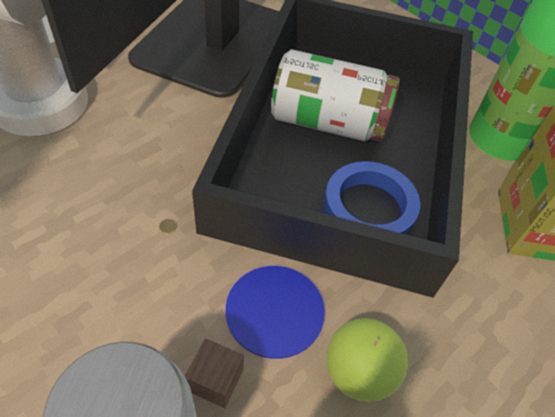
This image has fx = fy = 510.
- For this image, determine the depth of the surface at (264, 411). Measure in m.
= 0.450
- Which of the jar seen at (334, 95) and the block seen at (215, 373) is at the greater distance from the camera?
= jar
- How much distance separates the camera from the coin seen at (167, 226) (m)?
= 0.558
